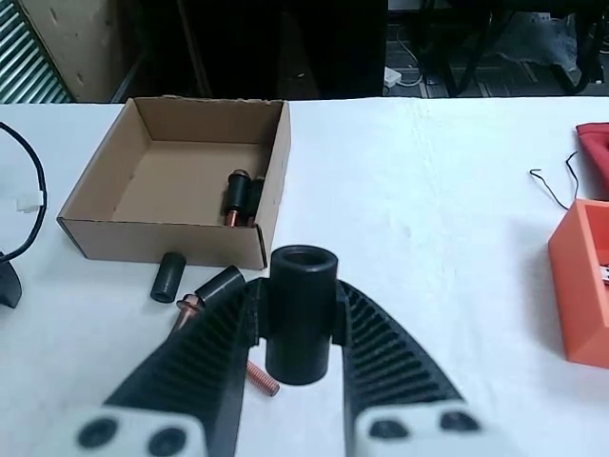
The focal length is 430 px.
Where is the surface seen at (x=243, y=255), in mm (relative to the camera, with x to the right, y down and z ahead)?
(-53, 20, 321)

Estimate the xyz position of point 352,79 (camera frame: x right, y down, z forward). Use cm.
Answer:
(8.4, -31.7, 91.4)

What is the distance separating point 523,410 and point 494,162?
22.3 centimetres

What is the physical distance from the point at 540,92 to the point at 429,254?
1.439 m

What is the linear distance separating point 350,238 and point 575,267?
6.22 inches

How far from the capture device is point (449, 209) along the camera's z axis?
0.364 metres

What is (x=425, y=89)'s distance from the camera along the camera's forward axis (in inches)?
60.25

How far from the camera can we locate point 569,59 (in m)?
1.564

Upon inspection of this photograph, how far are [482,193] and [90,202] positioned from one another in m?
0.326

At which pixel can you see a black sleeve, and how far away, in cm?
(302, 325), 13.1 cm

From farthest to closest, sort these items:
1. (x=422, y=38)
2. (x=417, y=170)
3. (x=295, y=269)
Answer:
(x=422, y=38), (x=417, y=170), (x=295, y=269)

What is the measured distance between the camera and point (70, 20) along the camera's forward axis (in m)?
1.042

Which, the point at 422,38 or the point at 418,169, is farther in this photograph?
the point at 422,38

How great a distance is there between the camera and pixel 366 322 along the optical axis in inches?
4.58

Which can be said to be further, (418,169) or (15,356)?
(418,169)

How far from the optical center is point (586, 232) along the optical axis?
28.5 cm

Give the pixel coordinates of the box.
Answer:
(163, 243)

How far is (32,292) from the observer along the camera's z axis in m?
0.326

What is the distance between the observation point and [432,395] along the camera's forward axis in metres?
0.089
